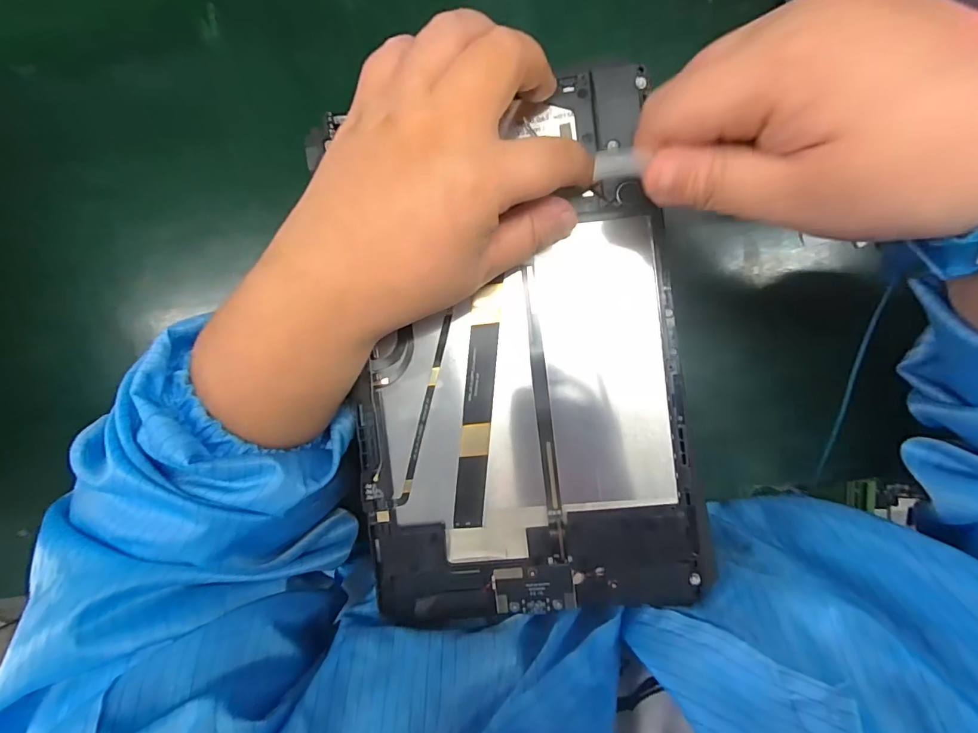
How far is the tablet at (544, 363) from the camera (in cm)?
20.9
